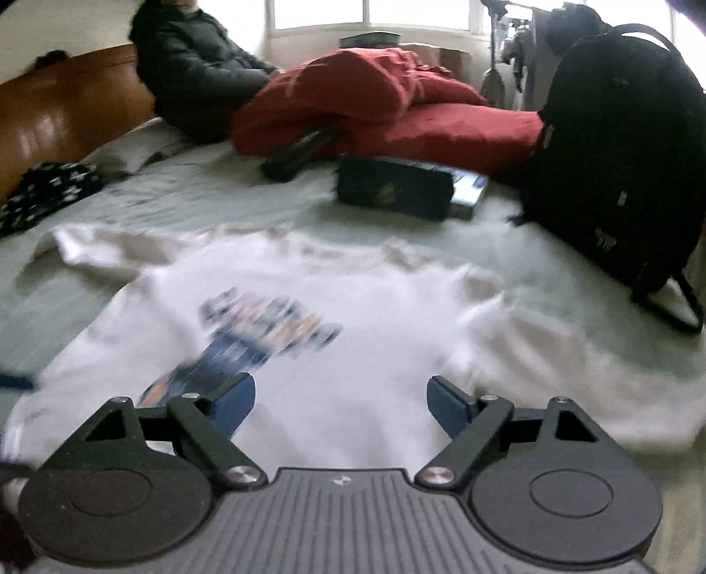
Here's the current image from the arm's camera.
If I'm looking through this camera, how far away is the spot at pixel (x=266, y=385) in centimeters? 25.5 cm
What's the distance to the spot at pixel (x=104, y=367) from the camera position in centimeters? 26.7 cm
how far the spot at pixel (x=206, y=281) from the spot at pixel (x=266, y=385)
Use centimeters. 17.5 cm
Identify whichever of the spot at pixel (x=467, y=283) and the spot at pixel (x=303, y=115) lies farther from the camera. the spot at pixel (x=303, y=115)
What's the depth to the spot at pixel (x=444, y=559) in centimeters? 3.4 cm
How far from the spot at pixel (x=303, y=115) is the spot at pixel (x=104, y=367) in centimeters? 72.5 cm
